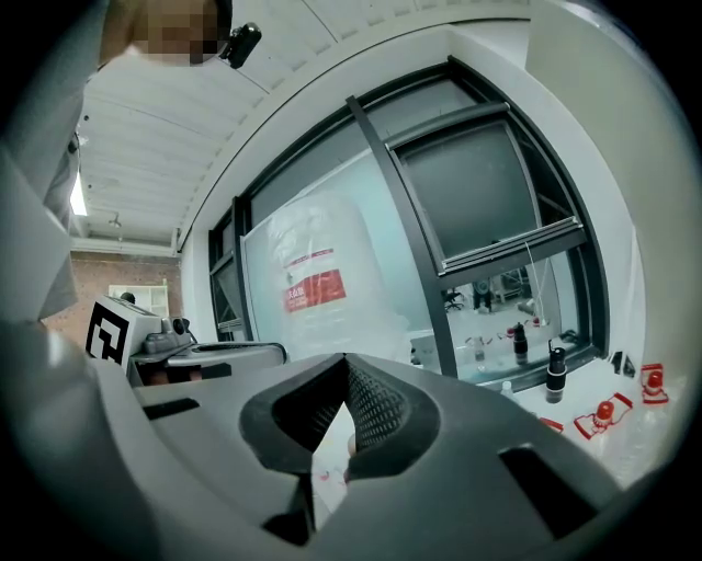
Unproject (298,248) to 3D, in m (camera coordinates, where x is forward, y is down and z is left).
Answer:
(0.322, -0.062, 0.100)

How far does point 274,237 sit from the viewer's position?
0.352 meters

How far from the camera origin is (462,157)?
749 mm

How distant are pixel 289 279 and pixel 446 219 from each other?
0.936 meters

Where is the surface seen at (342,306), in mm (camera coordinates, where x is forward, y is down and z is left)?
(302, 51, 11)

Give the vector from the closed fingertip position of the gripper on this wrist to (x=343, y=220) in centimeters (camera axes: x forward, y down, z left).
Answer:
(23.4, -17.7, 0.3)

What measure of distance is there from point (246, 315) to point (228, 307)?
25.81 inches

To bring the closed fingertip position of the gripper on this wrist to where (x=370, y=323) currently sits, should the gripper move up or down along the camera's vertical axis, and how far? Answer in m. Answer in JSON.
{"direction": "down", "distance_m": 0.033}

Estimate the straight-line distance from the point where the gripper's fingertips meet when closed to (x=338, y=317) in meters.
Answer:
0.195

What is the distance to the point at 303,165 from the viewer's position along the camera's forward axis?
134.7 centimetres

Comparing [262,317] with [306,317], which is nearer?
[306,317]

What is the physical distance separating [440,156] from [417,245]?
2.137ft

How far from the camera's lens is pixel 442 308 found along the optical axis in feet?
2.267

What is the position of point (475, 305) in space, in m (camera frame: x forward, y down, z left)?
(0.836, 0.156, -0.753)

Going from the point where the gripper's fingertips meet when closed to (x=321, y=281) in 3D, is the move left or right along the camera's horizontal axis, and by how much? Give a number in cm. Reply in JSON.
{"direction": "left", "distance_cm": 4.3}

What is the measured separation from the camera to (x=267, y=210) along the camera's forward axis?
5.188 ft

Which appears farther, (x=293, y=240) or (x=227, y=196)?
(x=227, y=196)

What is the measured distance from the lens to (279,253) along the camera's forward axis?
0.345m

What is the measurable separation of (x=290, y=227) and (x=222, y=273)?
2.348 metres

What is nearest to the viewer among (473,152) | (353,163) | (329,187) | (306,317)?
(306,317)

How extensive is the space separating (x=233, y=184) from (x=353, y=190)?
1554 millimetres

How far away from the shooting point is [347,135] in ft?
3.643

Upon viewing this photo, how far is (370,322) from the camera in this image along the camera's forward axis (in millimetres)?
309

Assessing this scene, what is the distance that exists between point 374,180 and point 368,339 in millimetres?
988

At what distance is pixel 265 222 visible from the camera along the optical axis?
148.3cm

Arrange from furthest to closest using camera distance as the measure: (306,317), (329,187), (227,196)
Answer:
(227,196) > (329,187) > (306,317)
